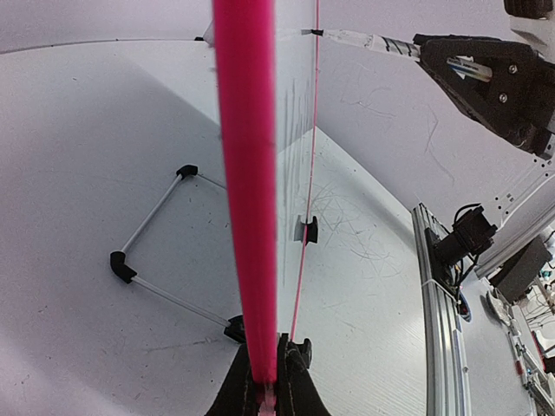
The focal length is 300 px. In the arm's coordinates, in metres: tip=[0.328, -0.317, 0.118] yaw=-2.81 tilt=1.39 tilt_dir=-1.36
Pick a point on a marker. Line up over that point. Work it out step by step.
Marker: at (373, 42)
Where the gripper would land: (174, 402)
Gap right in the image ≈ 0.009 m
Gap up in the image ≈ 0.136 m
Image right, in the arm's axes = (cos(yaw), sin(yaw)) = (cos(-2.81), sin(-2.81)) = (-0.946, -0.326)
Image up, in the arm's axes = (-sin(yaw), cos(yaw)) = (0.326, -0.946)
Move = gap right * image right + gap up * image up = 0.009 * (-0.946, -0.326) + 0.136 * (0.326, -0.946) = (0.036, -0.132) m
Goal = tip + move = (0.328, -0.317) + (0.036, -0.132) = (0.364, -0.449) m
Distance to move = sqrt(0.036^2 + (-0.132)^2) = 0.137 m
Lined up to begin with (within 0.02 m)? 0.137 >= 0.02, so no
